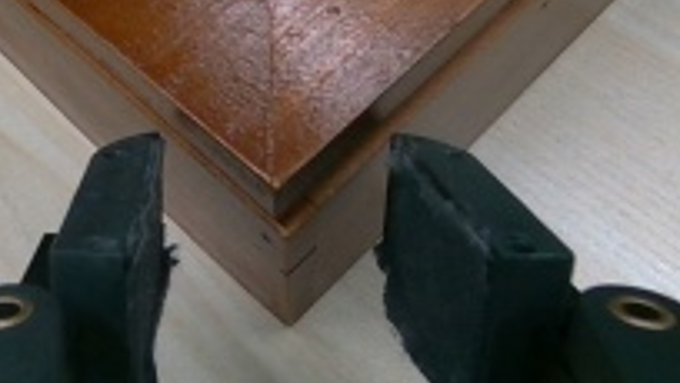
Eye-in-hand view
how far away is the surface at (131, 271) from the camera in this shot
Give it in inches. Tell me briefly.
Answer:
2.7 inches from the camera.
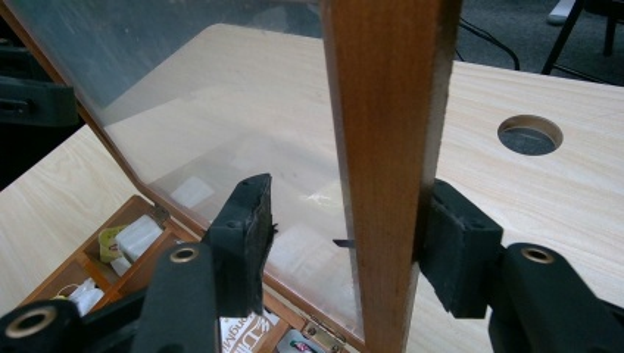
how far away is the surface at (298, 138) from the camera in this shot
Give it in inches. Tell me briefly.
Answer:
3.1 inches from the camera.
